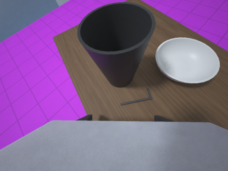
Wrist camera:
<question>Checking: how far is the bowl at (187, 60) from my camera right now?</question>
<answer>~16.7 cm.</answer>
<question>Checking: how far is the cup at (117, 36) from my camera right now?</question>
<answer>~12.8 cm.</answer>
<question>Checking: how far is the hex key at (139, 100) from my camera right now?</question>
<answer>~15.0 cm.</answer>
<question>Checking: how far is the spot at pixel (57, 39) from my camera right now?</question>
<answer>~24.6 cm.</answer>
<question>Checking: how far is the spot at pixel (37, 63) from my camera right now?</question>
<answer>~22.1 cm.</answer>
